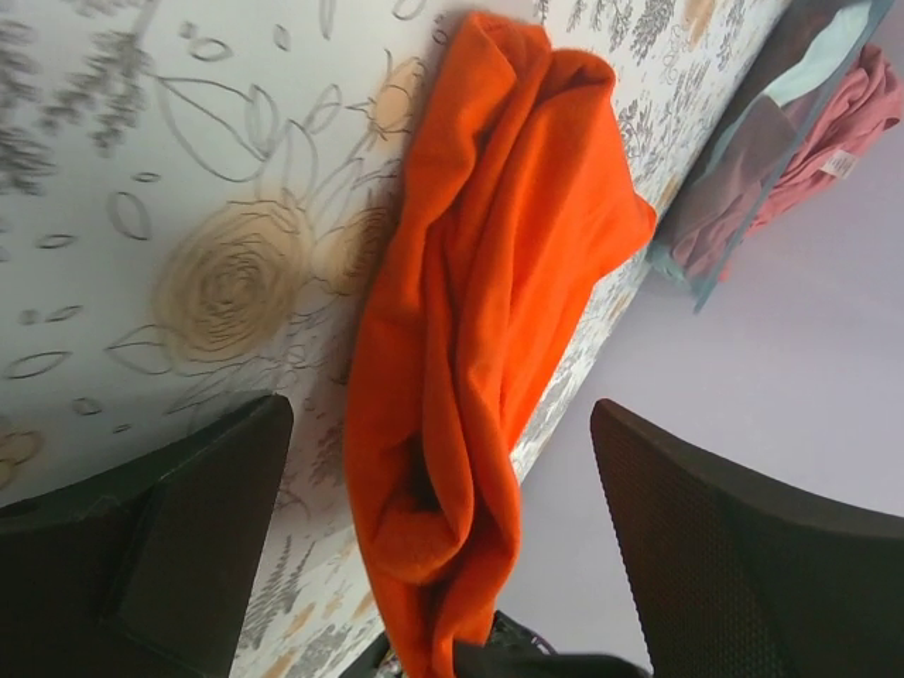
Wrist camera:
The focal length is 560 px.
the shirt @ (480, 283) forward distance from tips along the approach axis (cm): 2.6
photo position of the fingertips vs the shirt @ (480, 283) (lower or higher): lower
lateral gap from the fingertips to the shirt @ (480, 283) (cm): right by 1.2
